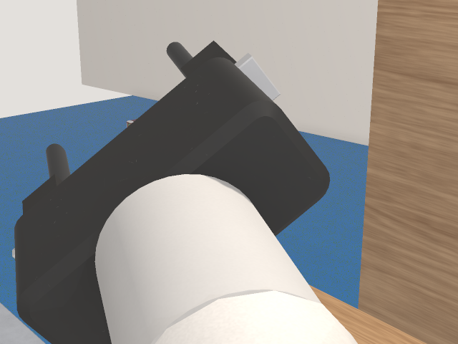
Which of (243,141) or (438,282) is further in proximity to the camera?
(438,282)

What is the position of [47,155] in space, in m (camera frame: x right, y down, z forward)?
(-0.086, -0.008, 0.353)

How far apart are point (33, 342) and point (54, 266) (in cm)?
149.7

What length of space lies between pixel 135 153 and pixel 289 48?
12.146 feet

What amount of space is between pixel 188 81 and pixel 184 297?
0.116 m

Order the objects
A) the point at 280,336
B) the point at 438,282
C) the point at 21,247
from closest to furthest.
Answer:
the point at 280,336
the point at 21,247
the point at 438,282

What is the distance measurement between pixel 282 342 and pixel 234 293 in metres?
0.021

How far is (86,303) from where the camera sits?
23.0 cm

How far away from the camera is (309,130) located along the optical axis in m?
3.927

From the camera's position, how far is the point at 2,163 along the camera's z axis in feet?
11.332

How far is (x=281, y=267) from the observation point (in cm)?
17.8

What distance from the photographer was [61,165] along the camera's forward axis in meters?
0.337

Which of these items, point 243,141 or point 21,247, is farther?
point 21,247

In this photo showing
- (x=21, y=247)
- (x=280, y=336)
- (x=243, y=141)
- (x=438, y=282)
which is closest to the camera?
(x=280, y=336)

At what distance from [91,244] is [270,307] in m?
0.087

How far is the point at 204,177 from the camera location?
0.718 ft

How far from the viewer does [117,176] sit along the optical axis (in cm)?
24.4

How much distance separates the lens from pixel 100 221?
0.228 m

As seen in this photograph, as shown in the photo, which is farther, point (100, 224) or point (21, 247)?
point (21, 247)

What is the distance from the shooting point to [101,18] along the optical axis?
4.764 m

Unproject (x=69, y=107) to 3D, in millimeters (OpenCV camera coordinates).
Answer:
(-956, -389, 4461)

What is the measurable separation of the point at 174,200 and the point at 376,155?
0.594 metres

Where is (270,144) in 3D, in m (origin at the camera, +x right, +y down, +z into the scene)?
(0.013, -0.008, 0.226)
